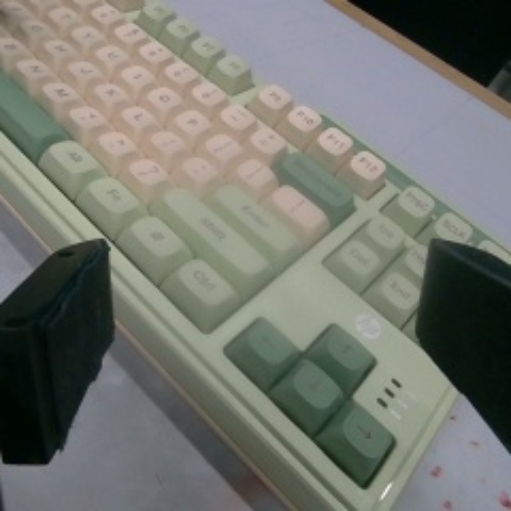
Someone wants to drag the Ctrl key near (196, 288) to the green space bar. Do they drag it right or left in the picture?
left

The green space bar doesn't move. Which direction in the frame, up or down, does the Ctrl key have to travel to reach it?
up

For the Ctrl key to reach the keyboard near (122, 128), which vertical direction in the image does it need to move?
up

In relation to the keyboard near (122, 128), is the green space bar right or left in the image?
left

